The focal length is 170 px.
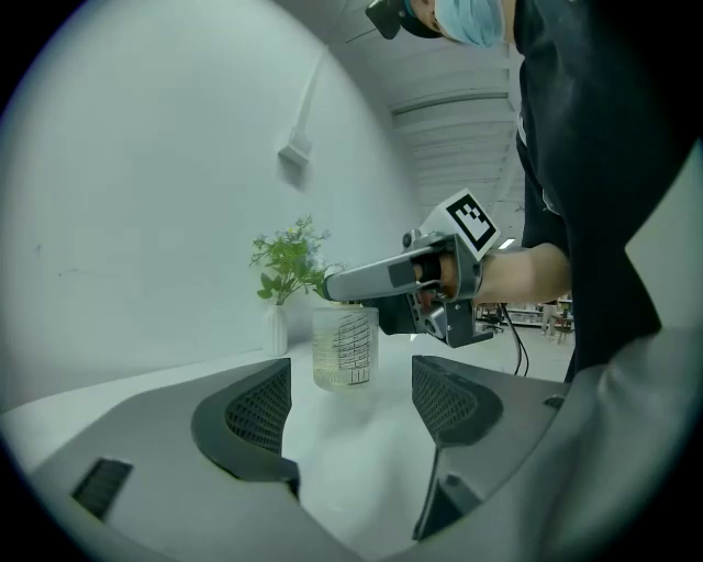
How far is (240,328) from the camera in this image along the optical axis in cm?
34.9

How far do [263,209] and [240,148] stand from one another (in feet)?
0.558

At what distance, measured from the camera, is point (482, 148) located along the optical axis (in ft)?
4.783

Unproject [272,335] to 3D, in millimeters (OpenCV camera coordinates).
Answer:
(-192, 134, 364)

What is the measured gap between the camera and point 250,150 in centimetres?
32.4

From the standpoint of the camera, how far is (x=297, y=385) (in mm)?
268

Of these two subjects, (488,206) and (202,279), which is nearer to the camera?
(202,279)

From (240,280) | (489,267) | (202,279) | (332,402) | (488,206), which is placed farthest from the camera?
(488,206)

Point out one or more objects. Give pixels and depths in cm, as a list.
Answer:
- bottle [346,348]: 13.9 cm

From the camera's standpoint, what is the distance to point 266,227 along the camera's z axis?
39.5 centimetres

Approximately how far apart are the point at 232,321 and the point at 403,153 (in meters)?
1.922

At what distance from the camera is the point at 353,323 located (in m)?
0.142

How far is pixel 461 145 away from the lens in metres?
1.517

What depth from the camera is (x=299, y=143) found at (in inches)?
15.31

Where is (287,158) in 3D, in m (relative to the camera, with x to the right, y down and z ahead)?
(-0.198, -0.365, 0.416)

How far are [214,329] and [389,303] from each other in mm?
377

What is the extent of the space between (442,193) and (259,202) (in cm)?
291.3

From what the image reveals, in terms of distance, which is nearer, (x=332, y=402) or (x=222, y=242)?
(x=332, y=402)
